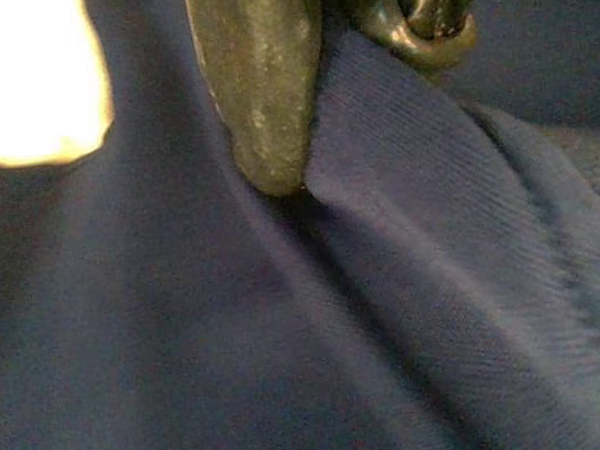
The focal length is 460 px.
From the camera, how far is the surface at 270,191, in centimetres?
about 8.1 cm
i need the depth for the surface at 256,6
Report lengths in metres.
about 0.053 m
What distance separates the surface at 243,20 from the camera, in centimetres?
about 5.4 cm
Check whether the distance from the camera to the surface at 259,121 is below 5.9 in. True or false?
true
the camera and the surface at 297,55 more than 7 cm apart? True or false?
false
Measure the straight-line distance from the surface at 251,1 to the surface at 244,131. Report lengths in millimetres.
about 19 mm
